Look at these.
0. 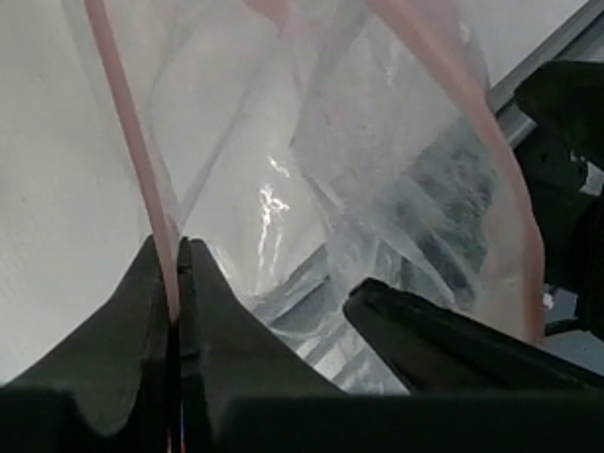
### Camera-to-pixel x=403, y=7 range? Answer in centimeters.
41.9 centimetres

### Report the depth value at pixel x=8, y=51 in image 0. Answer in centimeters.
27.7 centimetres

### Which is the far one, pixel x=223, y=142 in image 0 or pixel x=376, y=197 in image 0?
pixel x=376, y=197 in image 0

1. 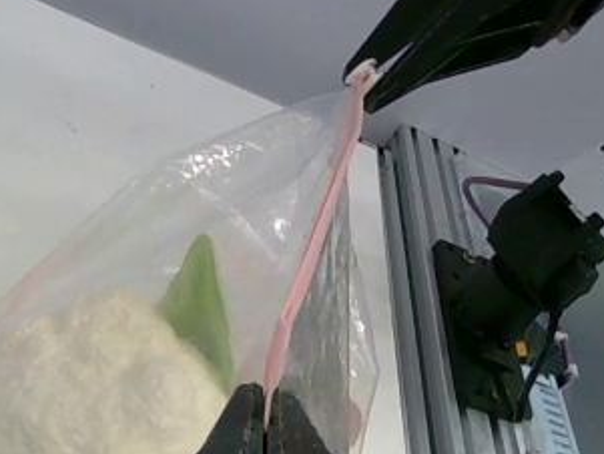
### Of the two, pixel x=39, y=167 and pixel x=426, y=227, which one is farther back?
pixel x=426, y=227

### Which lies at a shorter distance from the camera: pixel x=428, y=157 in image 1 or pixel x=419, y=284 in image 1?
pixel x=419, y=284 in image 1

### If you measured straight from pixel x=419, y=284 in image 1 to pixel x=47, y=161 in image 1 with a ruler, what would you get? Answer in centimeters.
33.6 centimetres

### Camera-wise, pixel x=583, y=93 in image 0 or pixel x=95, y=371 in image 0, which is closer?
pixel x=95, y=371 in image 0

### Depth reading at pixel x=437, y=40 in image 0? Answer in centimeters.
44.7 centimetres

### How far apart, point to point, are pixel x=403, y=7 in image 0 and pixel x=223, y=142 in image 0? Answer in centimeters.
13.7 centimetres

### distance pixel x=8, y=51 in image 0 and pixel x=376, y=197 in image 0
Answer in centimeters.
22.4 centimetres

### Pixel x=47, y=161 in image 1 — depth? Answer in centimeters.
59.3 centimetres

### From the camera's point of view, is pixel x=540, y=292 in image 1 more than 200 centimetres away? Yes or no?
no

